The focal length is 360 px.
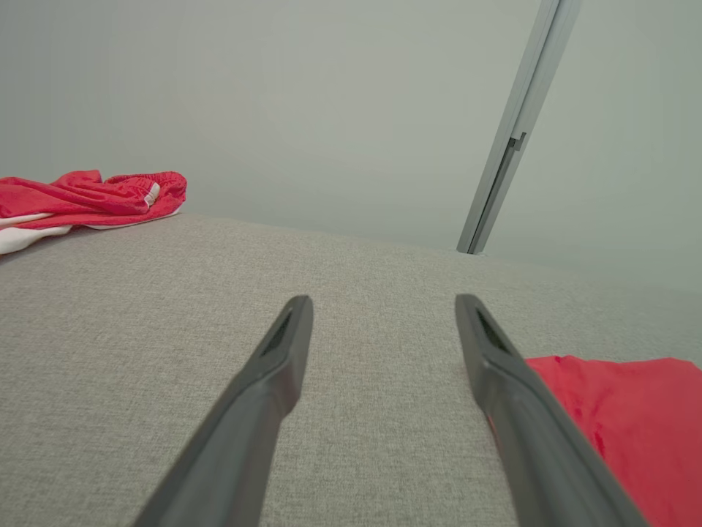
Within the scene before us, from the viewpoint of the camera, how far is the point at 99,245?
0.351 meters

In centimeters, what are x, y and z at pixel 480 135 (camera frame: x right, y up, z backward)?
(24.4, 24.1, -66.6)

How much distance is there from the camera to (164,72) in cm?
62.4

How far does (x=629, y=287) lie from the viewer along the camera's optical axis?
463mm

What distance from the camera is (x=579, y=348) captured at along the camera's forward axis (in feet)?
0.973

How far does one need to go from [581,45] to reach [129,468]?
817 mm

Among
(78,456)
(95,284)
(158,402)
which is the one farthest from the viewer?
(95,284)

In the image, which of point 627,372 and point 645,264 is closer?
point 627,372

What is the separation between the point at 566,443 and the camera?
0.056m

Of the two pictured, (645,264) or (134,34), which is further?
(645,264)

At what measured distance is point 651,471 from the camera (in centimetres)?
17.4

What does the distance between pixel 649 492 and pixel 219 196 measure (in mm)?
738

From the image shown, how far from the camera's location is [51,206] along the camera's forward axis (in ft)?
1.183

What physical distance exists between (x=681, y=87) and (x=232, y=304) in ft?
2.842

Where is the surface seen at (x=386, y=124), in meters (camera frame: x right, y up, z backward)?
(0.066, 0.252, -0.660)

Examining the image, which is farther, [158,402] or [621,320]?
[621,320]

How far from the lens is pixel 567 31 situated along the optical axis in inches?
23.04

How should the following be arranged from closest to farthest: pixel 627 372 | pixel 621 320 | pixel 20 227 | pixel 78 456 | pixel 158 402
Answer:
1. pixel 78 456
2. pixel 158 402
3. pixel 627 372
4. pixel 20 227
5. pixel 621 320

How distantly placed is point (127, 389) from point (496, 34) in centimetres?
69.5

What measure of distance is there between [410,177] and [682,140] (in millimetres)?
562

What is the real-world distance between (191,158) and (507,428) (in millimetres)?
736

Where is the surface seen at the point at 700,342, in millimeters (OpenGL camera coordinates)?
(391, -87, -347)

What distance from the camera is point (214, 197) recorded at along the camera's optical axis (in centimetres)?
72.8
